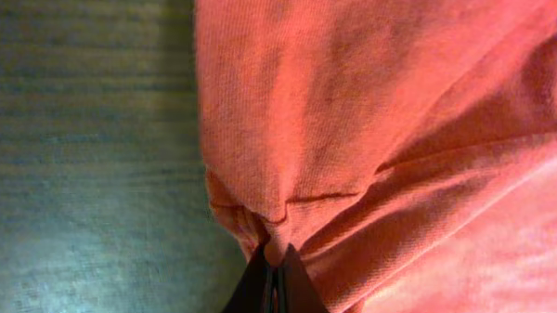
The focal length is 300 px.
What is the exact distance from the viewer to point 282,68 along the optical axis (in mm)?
84

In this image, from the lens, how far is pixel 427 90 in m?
0.09

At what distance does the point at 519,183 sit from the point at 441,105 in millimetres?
46

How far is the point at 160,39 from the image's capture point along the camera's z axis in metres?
0.08

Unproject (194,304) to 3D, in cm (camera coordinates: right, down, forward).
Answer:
(-2.9, 5.2, 10.6)

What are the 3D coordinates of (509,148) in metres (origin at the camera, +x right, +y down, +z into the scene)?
(0.079, -0.003, 0.103)

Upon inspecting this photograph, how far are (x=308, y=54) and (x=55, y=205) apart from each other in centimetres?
8.5

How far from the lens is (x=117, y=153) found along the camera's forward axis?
8.6 centimetres

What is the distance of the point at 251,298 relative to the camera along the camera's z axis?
62 millimetres

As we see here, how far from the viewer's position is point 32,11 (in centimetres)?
7.2

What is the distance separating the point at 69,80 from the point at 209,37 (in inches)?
1.50

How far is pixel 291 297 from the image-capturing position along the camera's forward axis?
62 millimetres

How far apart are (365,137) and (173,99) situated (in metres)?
0.06

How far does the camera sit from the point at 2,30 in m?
0.07

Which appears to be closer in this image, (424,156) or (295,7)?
(295,7)

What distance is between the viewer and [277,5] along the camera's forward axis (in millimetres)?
78

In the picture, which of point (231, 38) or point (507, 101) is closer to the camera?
point (231, 38)

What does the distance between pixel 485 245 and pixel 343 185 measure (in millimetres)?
71

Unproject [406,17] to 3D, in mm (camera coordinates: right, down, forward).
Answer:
(36, -40, 85)

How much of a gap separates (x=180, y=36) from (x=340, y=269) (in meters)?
0.09
